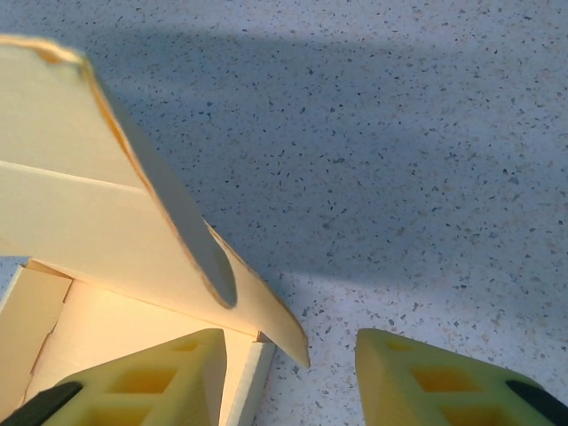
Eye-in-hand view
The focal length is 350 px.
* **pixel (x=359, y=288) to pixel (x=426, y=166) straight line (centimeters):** 9
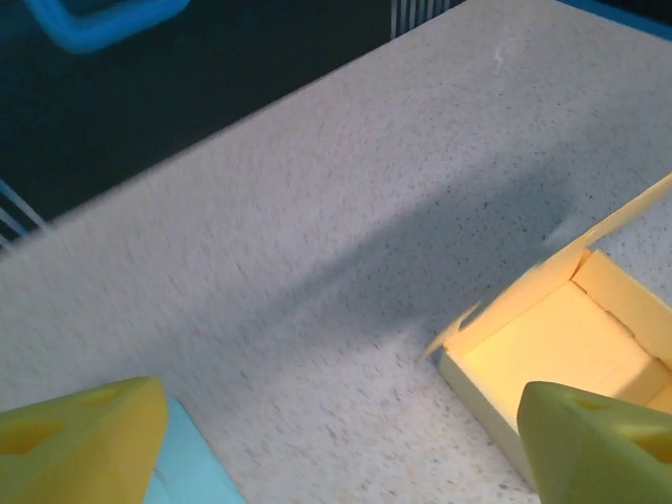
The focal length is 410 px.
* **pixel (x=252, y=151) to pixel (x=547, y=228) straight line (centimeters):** 32
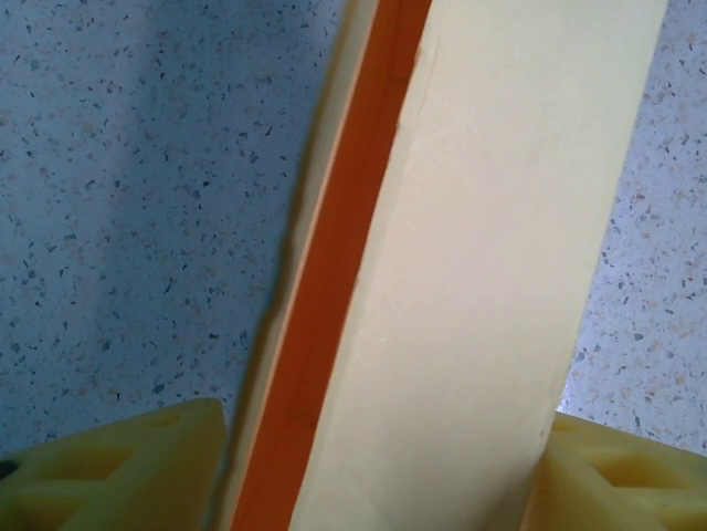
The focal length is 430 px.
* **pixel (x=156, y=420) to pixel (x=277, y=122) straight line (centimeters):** 13
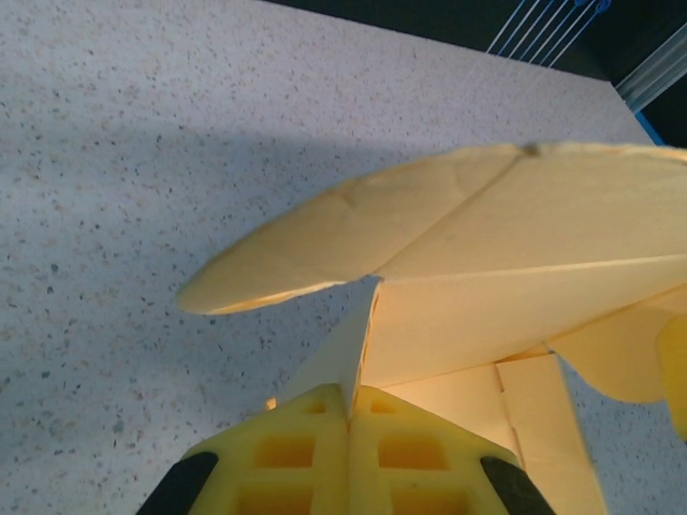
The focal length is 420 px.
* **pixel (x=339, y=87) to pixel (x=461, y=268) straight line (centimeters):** 31
